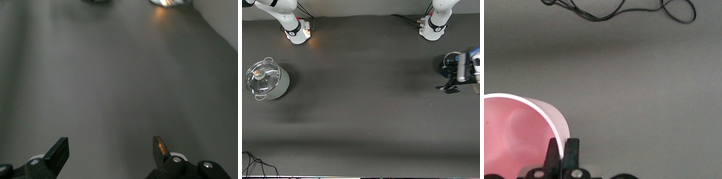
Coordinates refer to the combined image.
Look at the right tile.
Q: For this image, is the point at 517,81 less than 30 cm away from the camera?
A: no
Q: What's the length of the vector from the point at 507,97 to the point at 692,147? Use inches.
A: approx. 20 in
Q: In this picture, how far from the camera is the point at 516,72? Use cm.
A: approx. 51 cm
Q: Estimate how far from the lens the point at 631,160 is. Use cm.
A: approx. 56 cm
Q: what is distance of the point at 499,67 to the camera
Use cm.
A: approx. 51 cm
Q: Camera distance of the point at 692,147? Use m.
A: approx. 0.58 m
